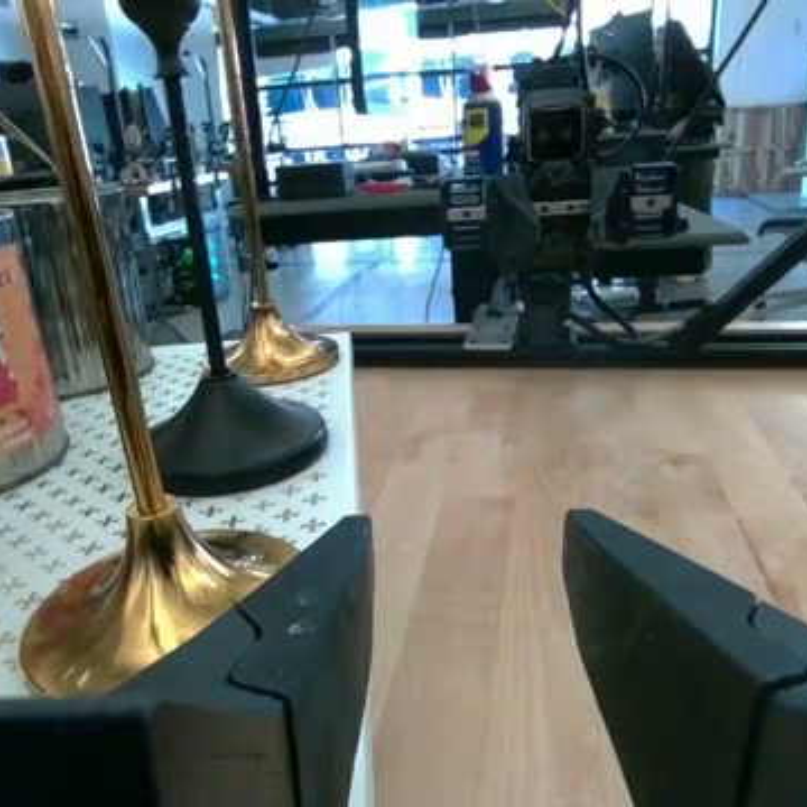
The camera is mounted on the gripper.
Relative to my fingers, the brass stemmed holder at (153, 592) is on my left.
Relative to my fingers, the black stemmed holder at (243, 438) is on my left.
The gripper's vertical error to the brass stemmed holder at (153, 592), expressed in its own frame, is 1.2 inches down.
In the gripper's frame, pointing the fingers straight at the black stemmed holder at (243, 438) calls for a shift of 2.4 inches left and 1.4 inches down.
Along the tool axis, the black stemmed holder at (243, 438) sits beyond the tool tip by 5.0 inches.
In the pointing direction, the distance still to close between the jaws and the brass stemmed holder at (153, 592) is 1.2 inches.
